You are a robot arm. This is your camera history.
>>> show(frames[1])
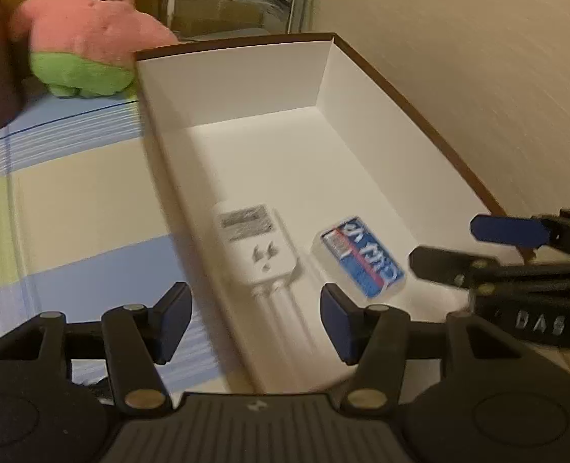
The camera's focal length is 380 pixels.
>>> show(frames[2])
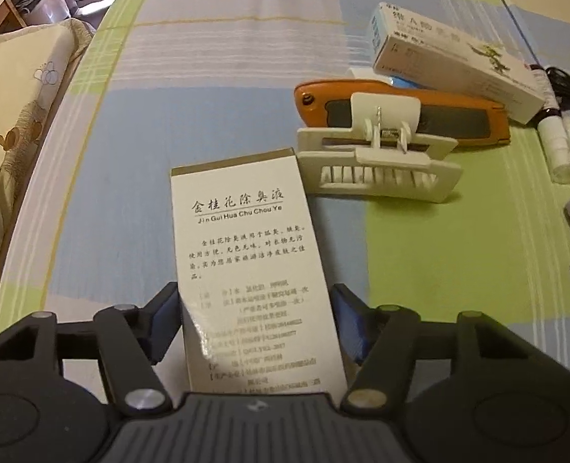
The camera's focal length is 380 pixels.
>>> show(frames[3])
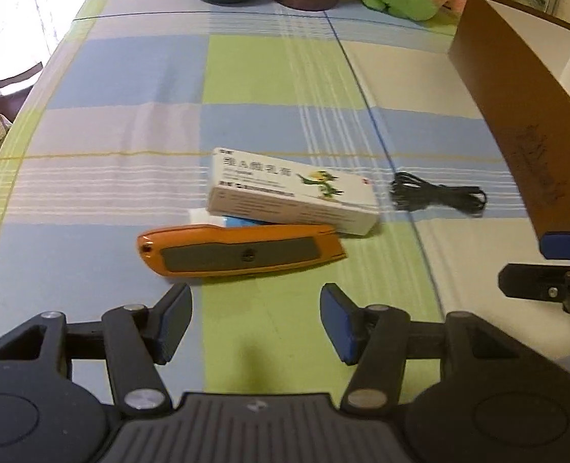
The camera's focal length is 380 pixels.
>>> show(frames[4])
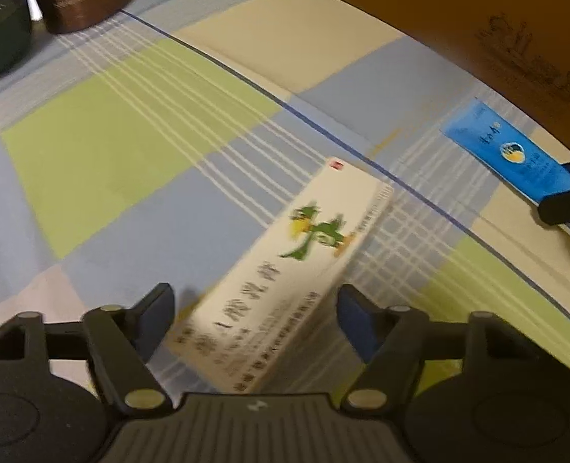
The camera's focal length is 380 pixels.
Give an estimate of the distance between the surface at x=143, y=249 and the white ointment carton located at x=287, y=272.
8.2 centimeters.
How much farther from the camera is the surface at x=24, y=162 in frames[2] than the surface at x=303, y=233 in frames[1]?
20.4 centimeters.
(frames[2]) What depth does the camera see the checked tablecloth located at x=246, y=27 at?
25.9 centimeters.
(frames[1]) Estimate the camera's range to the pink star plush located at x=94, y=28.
35.6 centimeters.
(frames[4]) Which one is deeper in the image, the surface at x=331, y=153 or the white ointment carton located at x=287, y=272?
The surface at x=331, y=153.
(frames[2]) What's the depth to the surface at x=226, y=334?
13.6 centimeters.
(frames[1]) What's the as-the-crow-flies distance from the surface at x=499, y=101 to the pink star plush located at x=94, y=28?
46.2 centimeters.
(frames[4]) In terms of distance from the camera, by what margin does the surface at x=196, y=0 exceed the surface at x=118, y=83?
7.1 centimeters.
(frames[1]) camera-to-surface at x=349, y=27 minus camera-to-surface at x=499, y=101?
13.5 centimeters.
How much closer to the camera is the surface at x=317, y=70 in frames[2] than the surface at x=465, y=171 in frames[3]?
11.3 centimeters.
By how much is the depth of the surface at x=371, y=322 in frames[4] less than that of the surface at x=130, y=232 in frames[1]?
23.8 centimeters.
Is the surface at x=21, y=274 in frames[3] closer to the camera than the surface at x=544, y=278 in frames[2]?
No.
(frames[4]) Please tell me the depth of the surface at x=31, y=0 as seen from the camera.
27.7 centimeters.
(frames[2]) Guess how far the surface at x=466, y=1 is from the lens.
28.0 centimeters.
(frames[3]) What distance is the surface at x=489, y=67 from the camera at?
37.8 centimeters.
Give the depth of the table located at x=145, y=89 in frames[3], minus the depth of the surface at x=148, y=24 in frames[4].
5.0 centimeters.
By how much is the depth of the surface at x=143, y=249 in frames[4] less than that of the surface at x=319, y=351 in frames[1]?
12.1 centimeters.
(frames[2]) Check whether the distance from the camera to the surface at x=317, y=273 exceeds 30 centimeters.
No.
